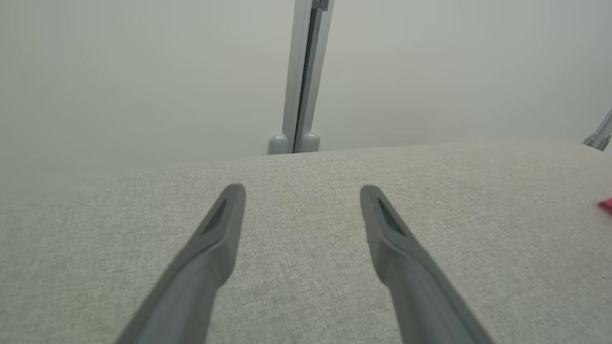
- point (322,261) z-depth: 19.5 cm
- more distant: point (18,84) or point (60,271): point (18,84)
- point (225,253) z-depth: 8.1 cm
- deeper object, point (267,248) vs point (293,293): point (267,248)
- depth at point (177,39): 45.3 cm
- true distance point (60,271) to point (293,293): 13.8 cm
